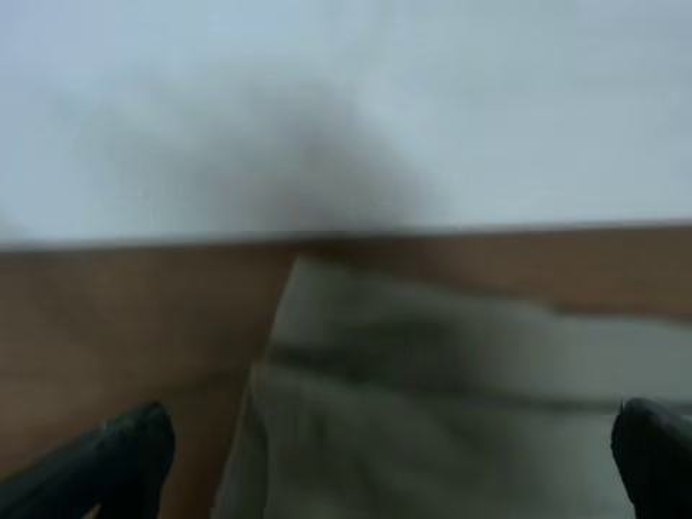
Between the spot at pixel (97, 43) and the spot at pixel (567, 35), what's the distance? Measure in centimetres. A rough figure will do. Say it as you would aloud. fifteen centimetres
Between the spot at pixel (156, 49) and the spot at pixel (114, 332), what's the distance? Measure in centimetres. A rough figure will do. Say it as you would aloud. eleven centimetres
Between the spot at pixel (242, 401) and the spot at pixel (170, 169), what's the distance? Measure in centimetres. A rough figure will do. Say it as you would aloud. ten centimetres
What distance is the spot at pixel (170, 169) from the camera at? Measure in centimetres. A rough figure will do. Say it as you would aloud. twenty centimetres
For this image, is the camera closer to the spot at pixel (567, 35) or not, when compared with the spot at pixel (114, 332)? yes
